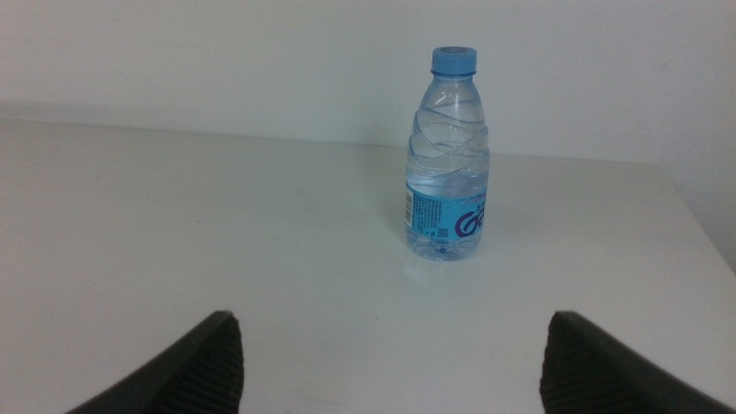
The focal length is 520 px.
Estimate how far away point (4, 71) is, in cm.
70.4
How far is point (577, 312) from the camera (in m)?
0.376
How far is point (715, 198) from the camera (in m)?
0.606
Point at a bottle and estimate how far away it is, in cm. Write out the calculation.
Location: (449, 154)
Edge pixels: (441, 260), (455, 48)
Size in pixels = √((455 - 441)² + (260 - 48)²) = 212 px
Real size ≈ 16.7 cm
Distance from the camera = focal length × real size / size in pixels = 520 × 16.7 / 212 = 41.0 cm
